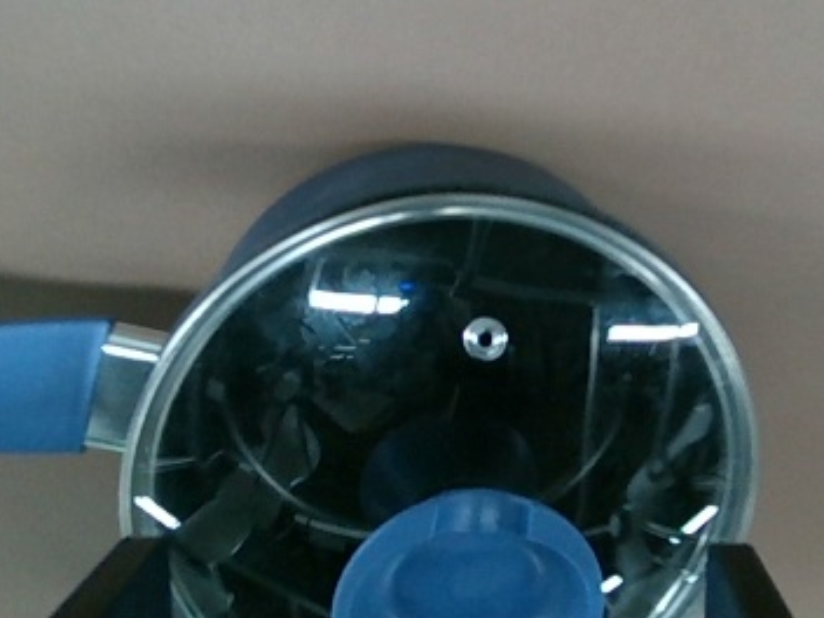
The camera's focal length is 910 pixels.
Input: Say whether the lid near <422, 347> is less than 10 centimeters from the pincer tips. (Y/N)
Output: Y
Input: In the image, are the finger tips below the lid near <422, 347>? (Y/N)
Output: Y
